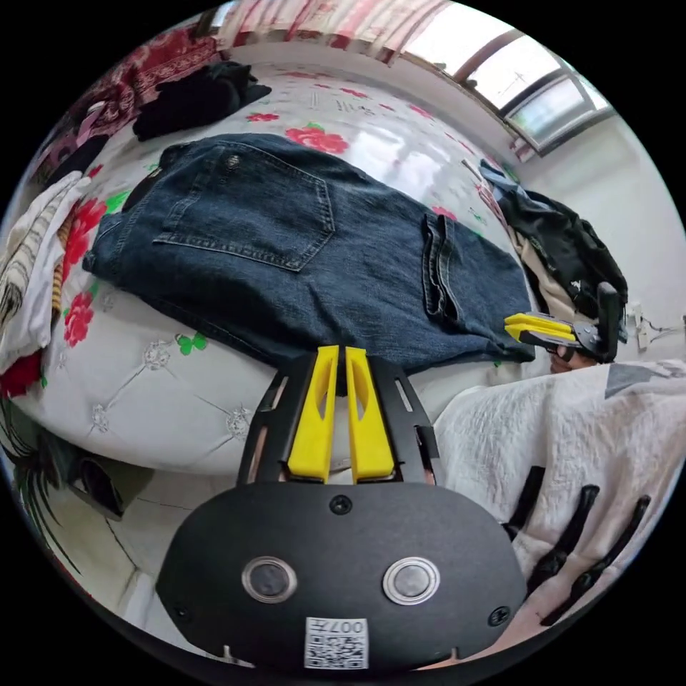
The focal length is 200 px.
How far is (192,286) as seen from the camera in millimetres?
187

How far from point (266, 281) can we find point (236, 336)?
0.07 metres

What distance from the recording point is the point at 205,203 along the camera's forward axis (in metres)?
0.19

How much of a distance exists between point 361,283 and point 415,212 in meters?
0.24

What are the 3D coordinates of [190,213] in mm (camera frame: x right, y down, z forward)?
(-200, -175, 176)

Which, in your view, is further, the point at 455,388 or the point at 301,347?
the point at 455,388

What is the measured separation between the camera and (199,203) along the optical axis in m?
0.19

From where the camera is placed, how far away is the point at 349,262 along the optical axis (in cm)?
29.0

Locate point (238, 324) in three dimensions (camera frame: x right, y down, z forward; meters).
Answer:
(-0.127, -0.030, 0.218)

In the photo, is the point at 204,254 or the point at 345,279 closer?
the point at 204,254

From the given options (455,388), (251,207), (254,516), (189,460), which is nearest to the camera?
(254,516)

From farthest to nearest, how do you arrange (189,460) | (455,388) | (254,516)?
(455,388) > (189,460) > (254,516)

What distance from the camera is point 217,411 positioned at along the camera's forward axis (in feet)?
0.67

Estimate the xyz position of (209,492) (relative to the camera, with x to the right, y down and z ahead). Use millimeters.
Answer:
(-179, 188, 187)

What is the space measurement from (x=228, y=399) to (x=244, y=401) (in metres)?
0.02

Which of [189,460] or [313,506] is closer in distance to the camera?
[313,506]

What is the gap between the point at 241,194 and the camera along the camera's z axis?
0.22 meters

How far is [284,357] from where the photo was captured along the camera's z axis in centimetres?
22.9

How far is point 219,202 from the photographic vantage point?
20.2 centimetres

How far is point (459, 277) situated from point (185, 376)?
51.5 cm

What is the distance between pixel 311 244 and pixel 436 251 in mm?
252

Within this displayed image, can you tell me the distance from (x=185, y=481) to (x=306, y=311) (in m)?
0.28

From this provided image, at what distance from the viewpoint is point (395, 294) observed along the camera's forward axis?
31.1 centimetres
